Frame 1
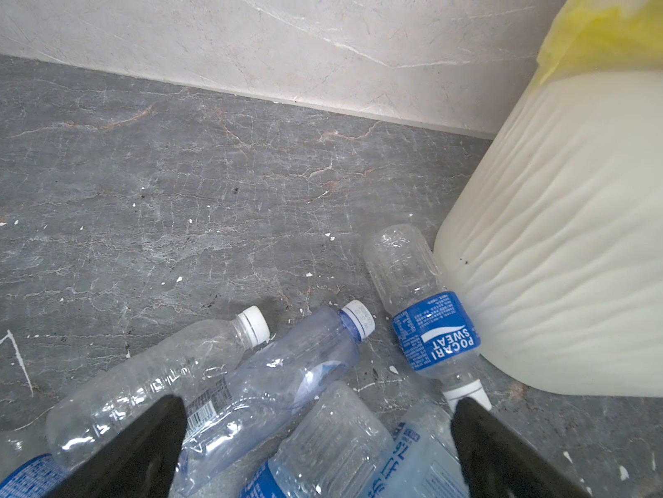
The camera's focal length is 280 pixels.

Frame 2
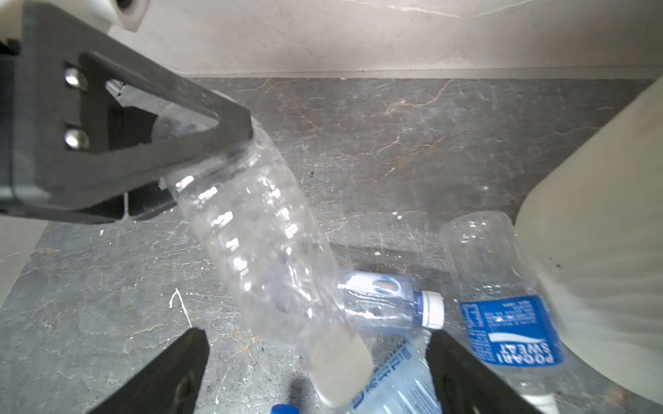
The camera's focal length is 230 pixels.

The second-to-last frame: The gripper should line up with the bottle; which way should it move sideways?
left

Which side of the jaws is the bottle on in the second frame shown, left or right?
right

